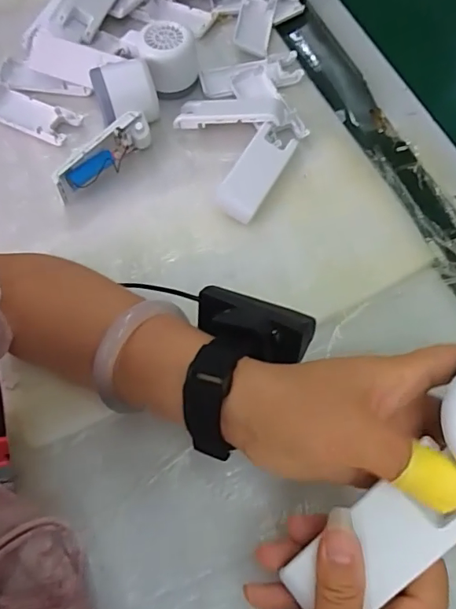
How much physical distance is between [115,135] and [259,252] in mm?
171

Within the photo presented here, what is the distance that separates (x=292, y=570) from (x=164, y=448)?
0.127 metres

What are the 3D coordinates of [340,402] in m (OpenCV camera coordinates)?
(0.051, 0.044, 0.221)

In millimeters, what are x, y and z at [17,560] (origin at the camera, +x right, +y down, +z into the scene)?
(-117, 142, 278)

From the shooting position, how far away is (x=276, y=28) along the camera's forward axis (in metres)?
0.533

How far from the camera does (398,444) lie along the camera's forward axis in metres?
0.215

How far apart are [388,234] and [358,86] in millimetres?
177

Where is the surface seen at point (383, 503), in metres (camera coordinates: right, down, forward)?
(0.073, 0.093, 0.231)

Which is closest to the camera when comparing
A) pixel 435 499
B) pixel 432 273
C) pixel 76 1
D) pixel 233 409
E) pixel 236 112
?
pixel 435 499

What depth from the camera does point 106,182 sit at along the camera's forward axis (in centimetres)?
44.9

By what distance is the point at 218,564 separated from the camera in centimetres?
31.9

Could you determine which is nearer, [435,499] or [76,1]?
[435,499]

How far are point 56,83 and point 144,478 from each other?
1.310 feet

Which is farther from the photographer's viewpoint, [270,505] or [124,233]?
[124,233]

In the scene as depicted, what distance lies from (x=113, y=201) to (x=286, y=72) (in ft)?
0.750

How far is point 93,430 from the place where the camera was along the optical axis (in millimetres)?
349

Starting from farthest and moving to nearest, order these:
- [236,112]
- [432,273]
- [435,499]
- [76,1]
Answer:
[76,1] > [236,112] > [432,273] > [435,499]

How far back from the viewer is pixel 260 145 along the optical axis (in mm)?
434

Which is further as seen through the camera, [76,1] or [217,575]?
[76,1]

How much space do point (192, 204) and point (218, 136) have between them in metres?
0.081

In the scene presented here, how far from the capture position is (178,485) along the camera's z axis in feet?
1.111

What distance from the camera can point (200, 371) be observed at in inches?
10.22

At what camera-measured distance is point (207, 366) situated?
26.0 centimetres
